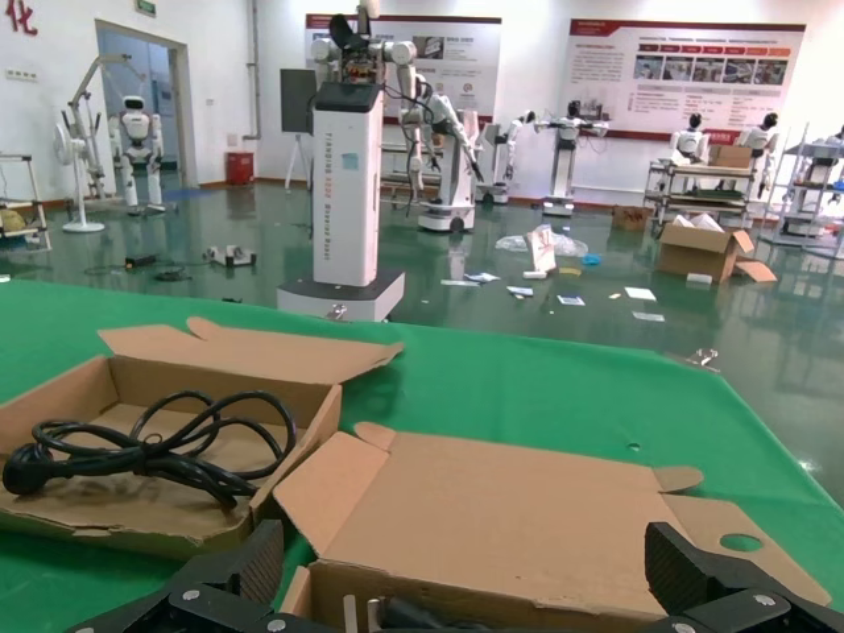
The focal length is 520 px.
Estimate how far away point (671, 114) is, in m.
6.302
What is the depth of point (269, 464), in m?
0.427
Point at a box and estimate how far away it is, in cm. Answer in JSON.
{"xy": [160, 517], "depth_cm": 38.1}
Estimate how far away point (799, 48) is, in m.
5.903
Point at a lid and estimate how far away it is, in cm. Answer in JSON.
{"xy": [247, 352], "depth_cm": 61.5}
